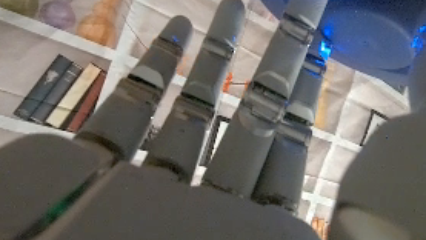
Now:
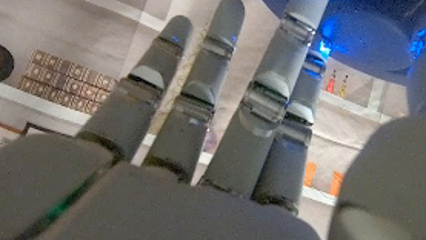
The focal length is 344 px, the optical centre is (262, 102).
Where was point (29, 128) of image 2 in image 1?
out of view
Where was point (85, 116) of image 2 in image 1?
out of view
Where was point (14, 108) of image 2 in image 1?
out of view
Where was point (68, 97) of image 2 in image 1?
out of view
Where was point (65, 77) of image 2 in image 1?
out of view
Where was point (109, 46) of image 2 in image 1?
out of view
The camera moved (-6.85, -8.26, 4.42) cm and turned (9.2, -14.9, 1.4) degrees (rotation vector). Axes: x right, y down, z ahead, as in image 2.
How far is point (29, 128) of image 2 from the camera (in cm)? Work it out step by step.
Match in image 1: out of view, so can't triangulate
Estimated depth: about 49.8 cm
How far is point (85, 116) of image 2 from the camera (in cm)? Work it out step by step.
Match in image 1: out of view, so can't triangulate
Estimated depth: about 51.9 cm
